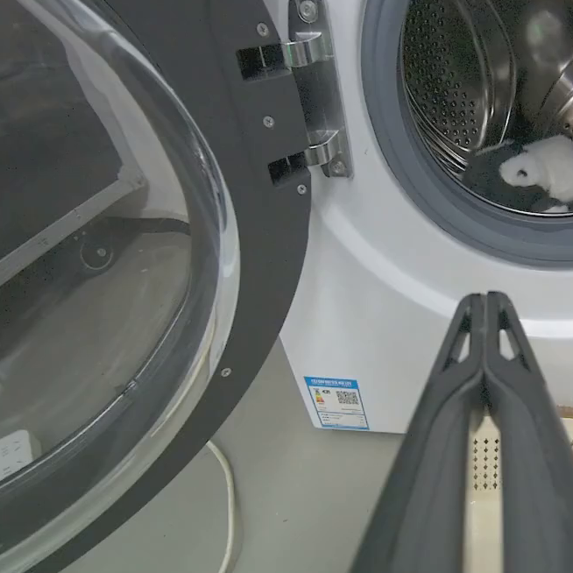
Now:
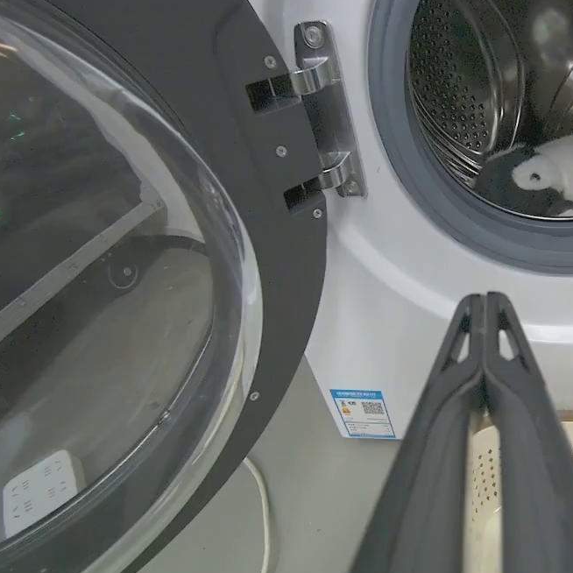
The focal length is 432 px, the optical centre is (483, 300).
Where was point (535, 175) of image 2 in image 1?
[522, 172]
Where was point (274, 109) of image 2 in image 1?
[264, 78]
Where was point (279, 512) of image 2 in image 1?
[246, 501]
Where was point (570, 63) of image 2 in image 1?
[562, 65]
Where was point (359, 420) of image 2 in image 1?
[333, 410]
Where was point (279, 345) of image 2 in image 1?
[254, 321]
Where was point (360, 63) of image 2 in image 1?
[353, 41]
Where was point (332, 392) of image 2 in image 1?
[306, 380]
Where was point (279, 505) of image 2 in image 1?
[246, 493]
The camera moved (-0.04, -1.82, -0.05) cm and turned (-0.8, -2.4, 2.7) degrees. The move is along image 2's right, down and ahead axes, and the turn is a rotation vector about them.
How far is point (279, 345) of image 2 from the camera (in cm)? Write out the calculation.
In image 1: (254, 321)
Lens distortion: small
Without the rotation = (254, 321) rotated by (0.8, 2.4, -2.7) degrees = (278, 325)
Shift in y = 325 − 345 = -20 px
Pixels from centre = 325 − 300 = 25 px
Depth = (focal length × move down − pixels from centre × move ahead) ÷ shift = (432 × (-1.82) − 25 × (-0.05)) ÷ (-20) = (-786.24 − (-1.25)) ÷ (-20) = -784.99 ÷ (-20) = 39.2 cm
